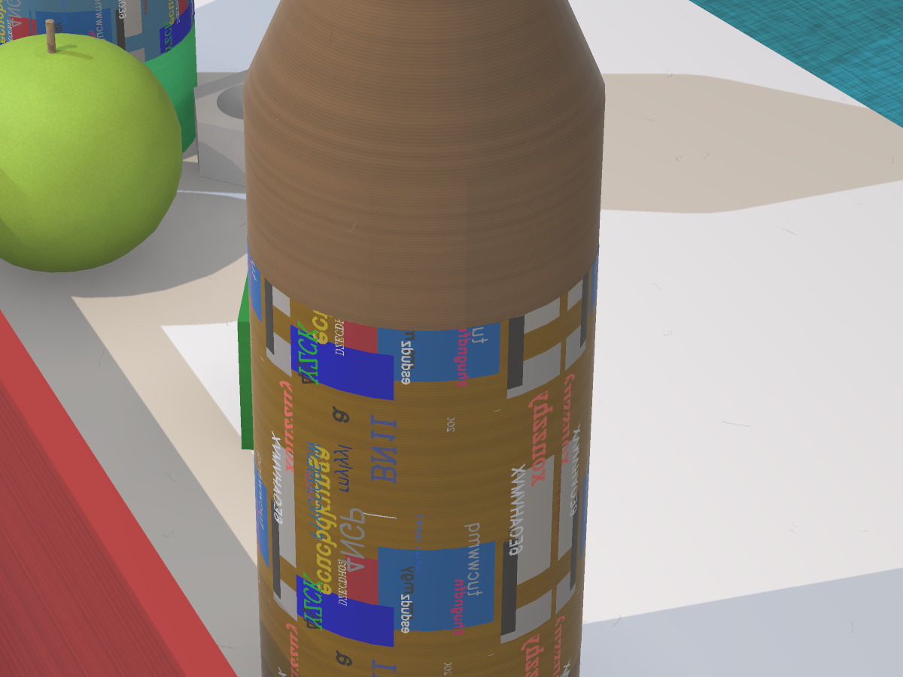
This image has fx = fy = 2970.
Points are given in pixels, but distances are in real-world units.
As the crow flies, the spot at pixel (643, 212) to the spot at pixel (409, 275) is 0.345 m.
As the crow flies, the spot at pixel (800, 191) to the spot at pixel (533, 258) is 0.356 m.
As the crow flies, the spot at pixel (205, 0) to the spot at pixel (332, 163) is 0.477 m.
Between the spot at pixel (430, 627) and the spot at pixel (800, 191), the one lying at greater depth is the spot at pixel (800, 191).
